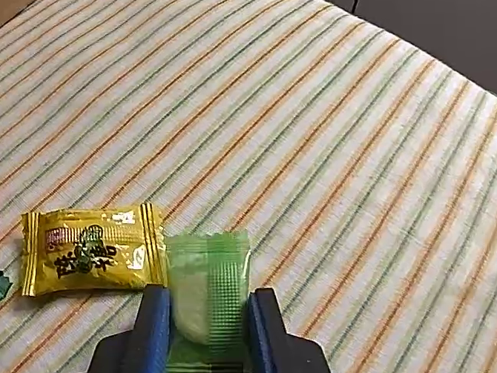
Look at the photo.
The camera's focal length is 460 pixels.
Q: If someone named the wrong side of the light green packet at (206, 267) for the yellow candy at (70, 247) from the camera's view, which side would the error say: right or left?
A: Right
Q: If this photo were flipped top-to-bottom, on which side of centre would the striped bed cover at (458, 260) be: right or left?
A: Right
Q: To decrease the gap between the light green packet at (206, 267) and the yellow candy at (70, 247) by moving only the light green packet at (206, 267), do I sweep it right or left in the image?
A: Left
